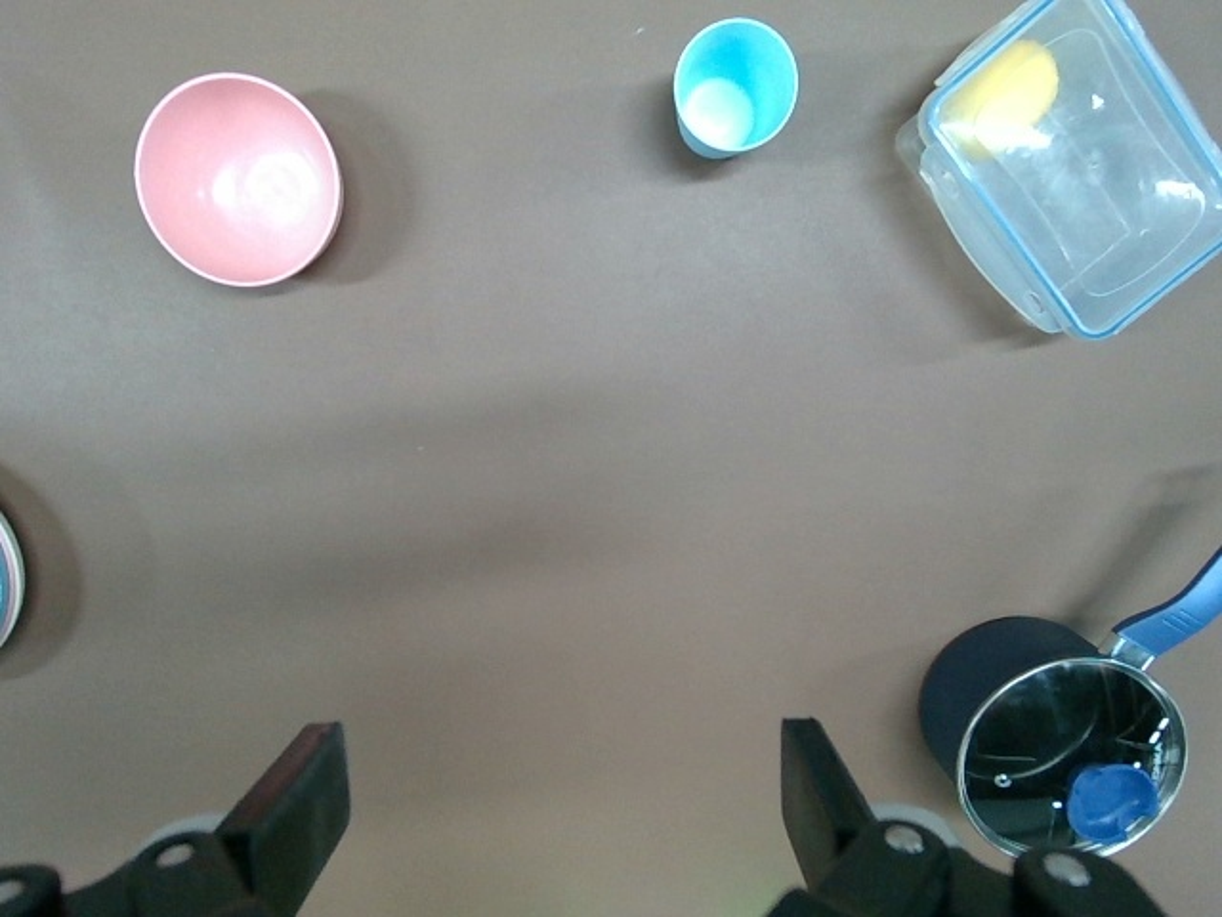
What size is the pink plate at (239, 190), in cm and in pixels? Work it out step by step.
Physical size ≈ 13.6 cm
Edge pixels: (168, 250), (307, 111)
Size in the image = √((307 - 168)² + (250 - 111)²) = 197 px
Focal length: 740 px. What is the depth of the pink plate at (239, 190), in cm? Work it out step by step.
Depth = focal length · physical size / size in the image = 740 · 13.6 / 197 = 51.1 cm
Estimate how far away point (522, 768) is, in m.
0.639
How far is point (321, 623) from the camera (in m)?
0.612
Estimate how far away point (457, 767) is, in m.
0.639
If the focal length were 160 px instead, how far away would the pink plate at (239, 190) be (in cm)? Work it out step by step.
Depth = focal length · physical size / size in the image = 160 · 13.6 / 197 = 11.0 cm
